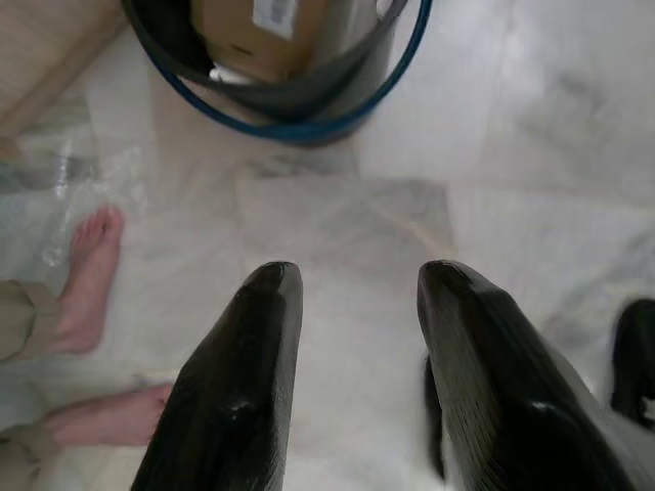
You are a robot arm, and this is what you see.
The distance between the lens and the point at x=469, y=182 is 59.6 cm.
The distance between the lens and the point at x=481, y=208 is 59.1 cm.
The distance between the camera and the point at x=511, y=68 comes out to 60.3 cm.
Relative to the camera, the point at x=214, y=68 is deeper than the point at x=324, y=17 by 8.0 cm.
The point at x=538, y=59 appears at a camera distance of 60.0 cm.
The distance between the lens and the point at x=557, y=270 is 57.4 cm.
